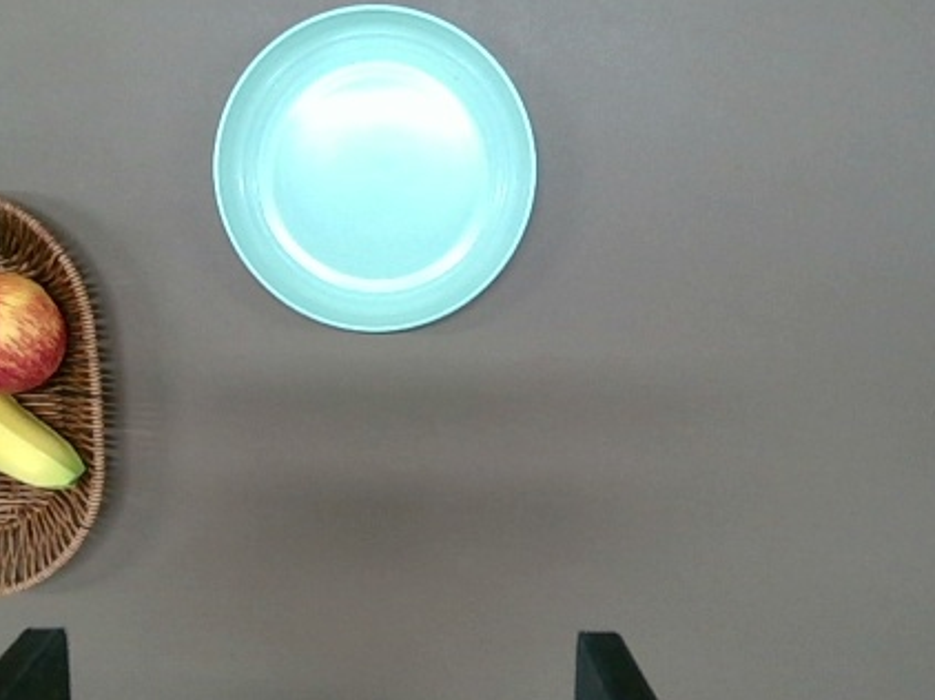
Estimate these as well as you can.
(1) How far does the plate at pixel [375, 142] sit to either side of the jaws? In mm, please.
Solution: 7 mm right
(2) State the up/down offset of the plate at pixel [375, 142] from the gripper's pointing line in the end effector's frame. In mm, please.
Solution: 143 mm up
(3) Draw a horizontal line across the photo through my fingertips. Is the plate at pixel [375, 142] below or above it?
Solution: above
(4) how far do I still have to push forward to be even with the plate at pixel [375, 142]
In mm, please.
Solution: 390 mm
